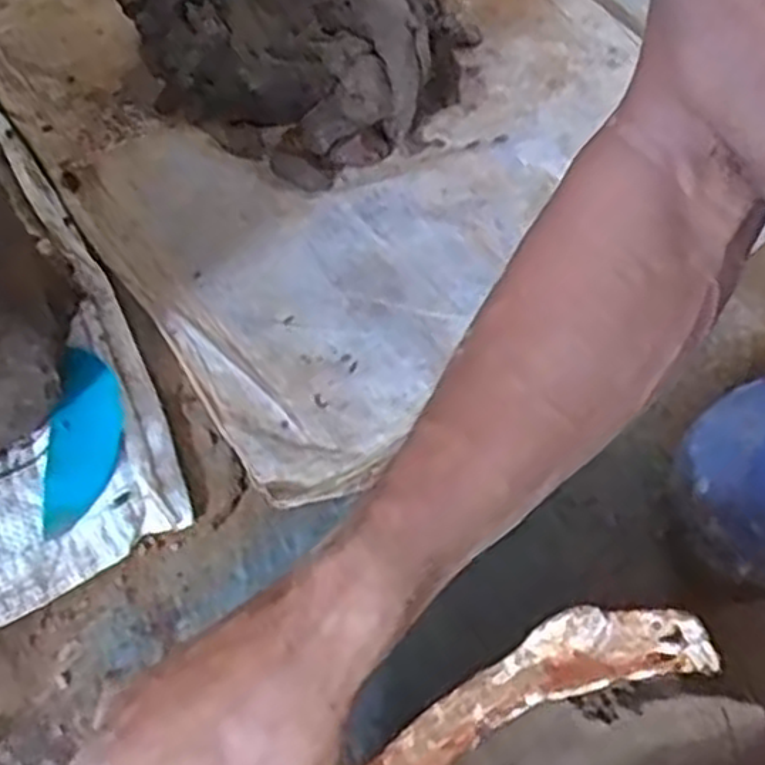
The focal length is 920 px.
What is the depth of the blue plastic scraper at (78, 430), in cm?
51.3
